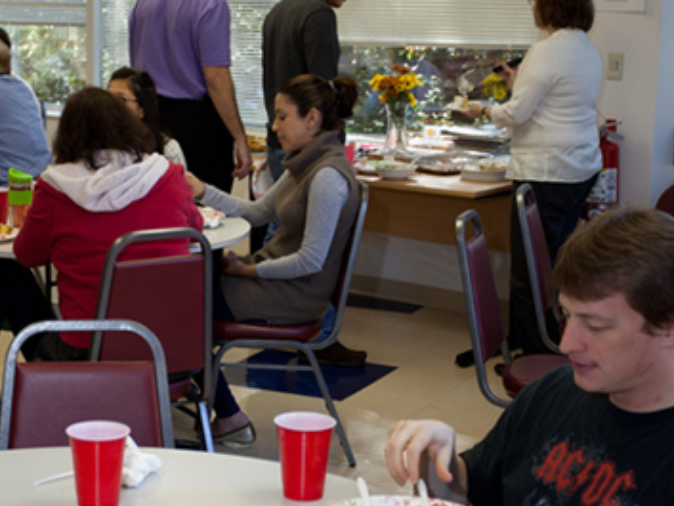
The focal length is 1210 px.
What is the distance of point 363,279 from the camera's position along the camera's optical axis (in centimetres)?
629

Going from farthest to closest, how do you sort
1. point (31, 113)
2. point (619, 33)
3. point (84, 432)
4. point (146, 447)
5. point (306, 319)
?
point (619, 33), point (31, 113), point (306, 319), point (146, 447), point (84, 432)

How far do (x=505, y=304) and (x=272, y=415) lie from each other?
6.15ft

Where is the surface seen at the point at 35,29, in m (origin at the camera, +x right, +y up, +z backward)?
(-1.90, 1.41, -7.52)

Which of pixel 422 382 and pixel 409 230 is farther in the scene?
pixel 409 230

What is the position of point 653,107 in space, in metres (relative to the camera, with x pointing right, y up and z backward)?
(1.36, 0.63, -5.43)

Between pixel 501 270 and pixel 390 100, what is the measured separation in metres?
0.94

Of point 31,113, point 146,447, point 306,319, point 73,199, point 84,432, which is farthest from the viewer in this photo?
point 31,113

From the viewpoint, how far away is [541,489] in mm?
1651

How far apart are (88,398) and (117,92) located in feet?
8.15

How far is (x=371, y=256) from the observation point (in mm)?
6231

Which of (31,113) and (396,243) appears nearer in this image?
(31,113)

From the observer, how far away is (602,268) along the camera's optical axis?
63.3 inches

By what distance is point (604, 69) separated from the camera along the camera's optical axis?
5.53m

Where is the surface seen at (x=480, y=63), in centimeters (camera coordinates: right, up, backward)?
(70, 94, -615)

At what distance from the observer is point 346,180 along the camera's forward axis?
3.80 metres

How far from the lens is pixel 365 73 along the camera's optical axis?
649cm

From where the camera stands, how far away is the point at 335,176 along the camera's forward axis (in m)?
3.78

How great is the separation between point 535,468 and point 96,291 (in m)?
1.81

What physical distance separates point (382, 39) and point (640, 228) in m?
4.84

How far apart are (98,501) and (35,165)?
314 centimetres

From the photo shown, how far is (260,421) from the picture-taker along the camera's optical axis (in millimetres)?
4256

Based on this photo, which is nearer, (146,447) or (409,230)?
(146,447)
